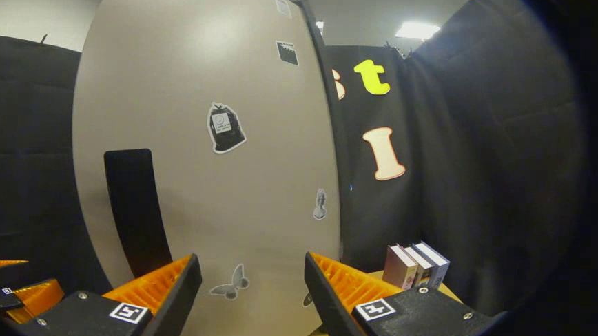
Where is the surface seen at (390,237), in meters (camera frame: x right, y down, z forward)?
(0.425, 0.347, 0.892)

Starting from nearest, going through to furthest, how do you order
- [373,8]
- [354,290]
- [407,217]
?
[354,290]
[407,217]
[373,8]

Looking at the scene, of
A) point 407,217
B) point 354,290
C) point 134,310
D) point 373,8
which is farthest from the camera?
point 373,8

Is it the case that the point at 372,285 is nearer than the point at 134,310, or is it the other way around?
the point at 134,310

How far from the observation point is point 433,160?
92.4cm

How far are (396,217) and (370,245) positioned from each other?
0.181 meters

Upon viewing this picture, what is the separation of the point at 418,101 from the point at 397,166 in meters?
0.431

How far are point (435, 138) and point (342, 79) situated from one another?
60.2 centimetres

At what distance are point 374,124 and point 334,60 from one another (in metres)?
0.506

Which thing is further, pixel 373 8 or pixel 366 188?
pixel 373 8

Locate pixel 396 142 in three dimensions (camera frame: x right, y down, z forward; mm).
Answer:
(485, -134, 1003)

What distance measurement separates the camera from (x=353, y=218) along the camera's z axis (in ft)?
2.896

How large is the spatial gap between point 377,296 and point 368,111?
1078mm

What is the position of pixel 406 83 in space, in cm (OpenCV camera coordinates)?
(65.6, -53.2, 109.7)

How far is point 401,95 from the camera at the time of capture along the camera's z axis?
1.089m

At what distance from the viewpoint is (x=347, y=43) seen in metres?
1.204

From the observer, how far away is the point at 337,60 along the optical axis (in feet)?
3.778

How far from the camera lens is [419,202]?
3.076 feet

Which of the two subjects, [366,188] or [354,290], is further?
[366,188]

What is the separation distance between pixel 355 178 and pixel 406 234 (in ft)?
1.323

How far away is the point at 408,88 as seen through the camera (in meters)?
1.083

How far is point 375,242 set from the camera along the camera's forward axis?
34.62 inches

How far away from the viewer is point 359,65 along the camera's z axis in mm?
1144
